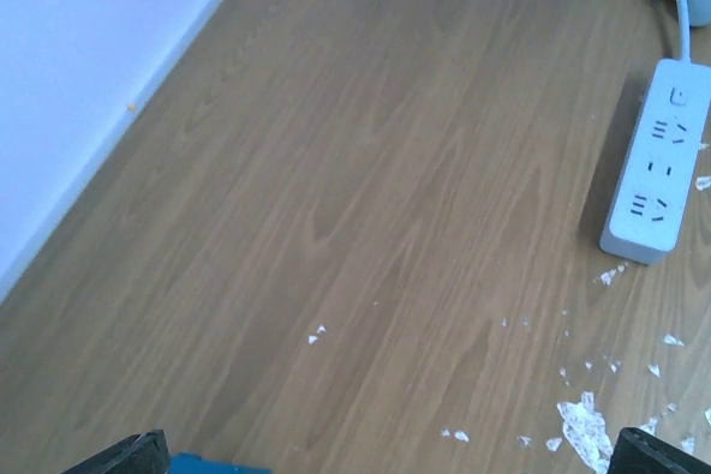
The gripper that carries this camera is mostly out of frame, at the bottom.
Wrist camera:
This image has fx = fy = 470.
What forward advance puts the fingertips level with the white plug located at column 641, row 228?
234 mm along the approach axis.
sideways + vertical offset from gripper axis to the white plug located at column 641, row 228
Go 175 mm right and 25 mm down.
